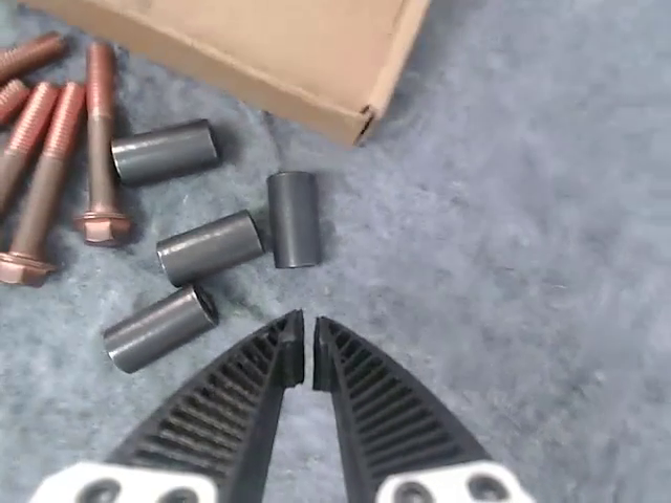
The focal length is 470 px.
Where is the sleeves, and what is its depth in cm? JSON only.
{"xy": [211, 246], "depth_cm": 16.4}
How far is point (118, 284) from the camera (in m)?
0.173
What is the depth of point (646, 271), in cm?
19.6
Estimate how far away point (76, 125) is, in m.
0.172
